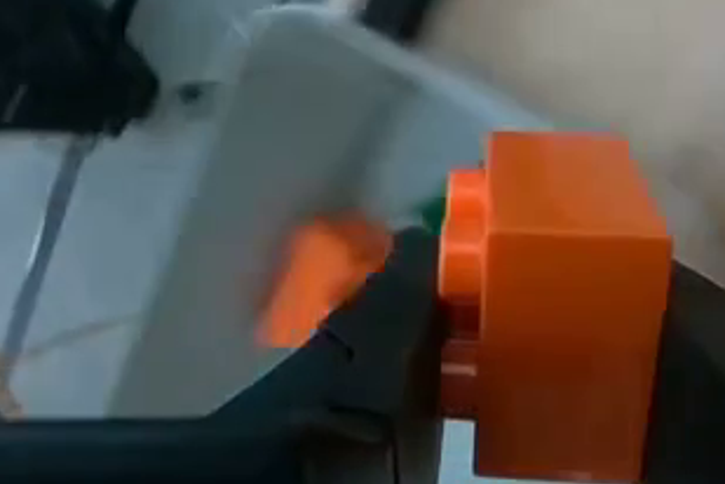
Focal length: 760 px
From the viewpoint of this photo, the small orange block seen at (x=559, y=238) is 3in away.
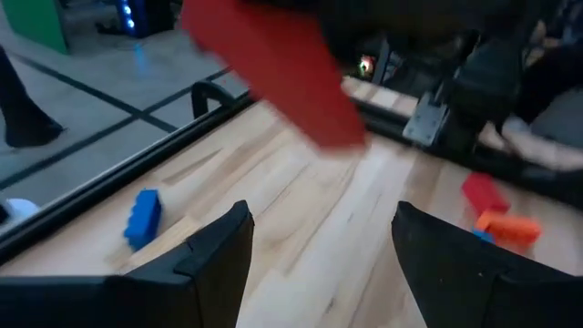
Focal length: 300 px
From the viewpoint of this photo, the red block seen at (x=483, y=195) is 15in away.
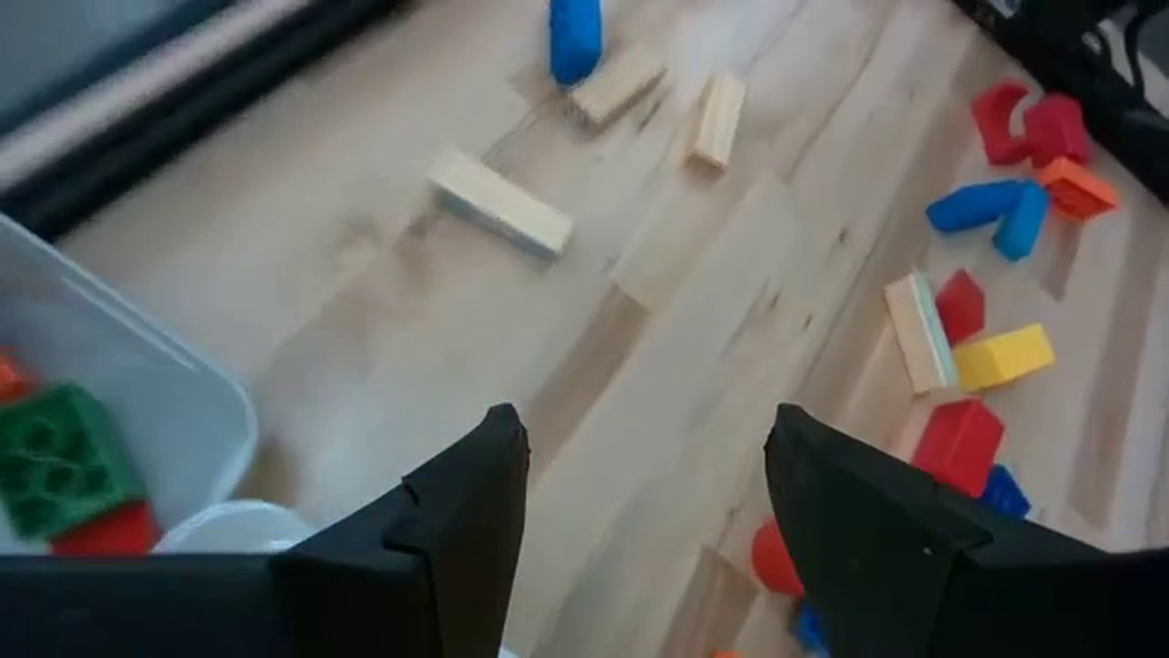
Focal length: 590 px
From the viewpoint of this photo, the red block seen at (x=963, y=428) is 14in away.
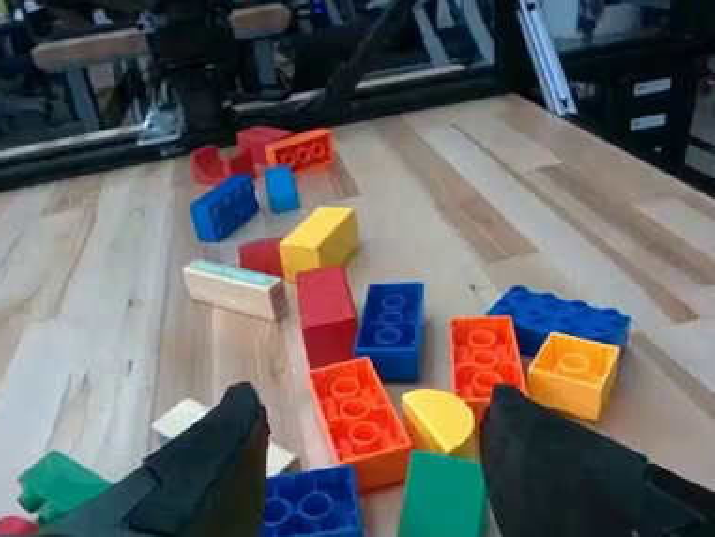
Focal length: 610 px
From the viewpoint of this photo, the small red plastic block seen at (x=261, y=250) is 14in away.
